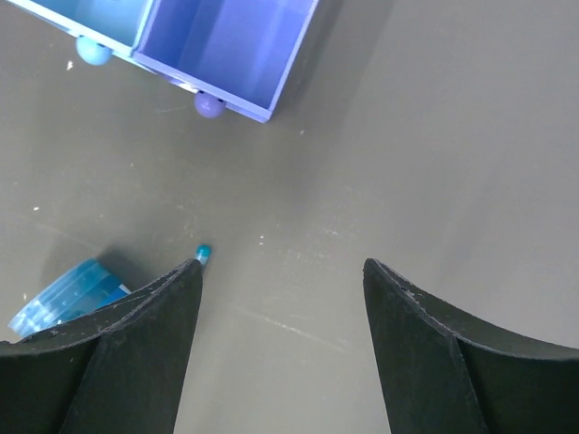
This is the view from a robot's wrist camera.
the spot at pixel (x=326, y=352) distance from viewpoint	0.305 m.
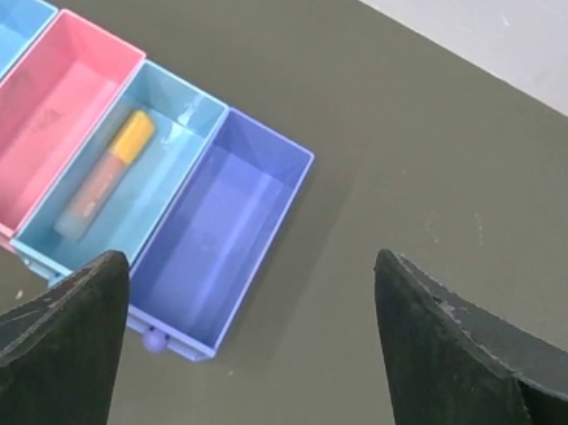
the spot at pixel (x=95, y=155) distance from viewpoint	0.458 m.
